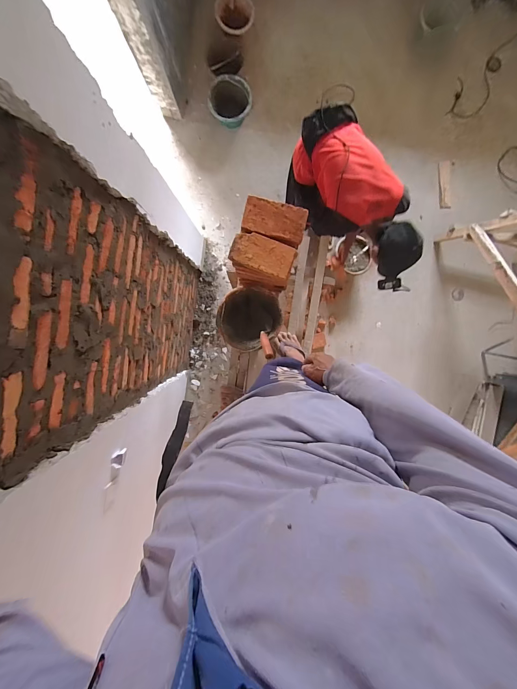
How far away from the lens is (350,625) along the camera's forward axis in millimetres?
132

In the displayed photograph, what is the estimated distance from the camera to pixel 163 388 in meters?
1.545

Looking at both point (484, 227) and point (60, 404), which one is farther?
point (484, 227)

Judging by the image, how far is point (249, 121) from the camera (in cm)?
193.4

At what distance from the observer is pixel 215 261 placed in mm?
2065

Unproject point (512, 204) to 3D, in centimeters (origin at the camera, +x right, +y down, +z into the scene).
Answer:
(168.6, -93.0, 192.1)

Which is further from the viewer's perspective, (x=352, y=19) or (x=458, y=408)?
(x=458, y=408)

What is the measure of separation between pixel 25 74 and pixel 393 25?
2133 millimetres

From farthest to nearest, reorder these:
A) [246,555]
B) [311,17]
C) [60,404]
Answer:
[311,17]
[60,404]
[246,555]

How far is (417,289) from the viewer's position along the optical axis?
1.999 meters

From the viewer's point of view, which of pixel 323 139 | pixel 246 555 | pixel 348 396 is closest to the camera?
pixel 246 555

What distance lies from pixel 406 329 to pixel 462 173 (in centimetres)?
108.8

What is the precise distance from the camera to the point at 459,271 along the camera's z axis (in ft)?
6.376

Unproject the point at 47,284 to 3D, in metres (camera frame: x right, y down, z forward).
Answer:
(-0.477, -0.135, 0.654)

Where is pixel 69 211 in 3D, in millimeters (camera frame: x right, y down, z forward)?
(-452, -320, 694)

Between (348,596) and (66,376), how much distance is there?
828mm

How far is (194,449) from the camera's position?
0.362 metres

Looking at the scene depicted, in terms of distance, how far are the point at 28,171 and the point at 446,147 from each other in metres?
2.361

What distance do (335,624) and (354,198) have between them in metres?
1.237

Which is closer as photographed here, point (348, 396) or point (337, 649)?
point (337, 649)

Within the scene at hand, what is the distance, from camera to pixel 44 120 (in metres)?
0.560

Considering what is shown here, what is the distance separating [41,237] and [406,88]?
7.518ft

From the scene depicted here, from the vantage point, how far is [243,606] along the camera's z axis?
0.162m
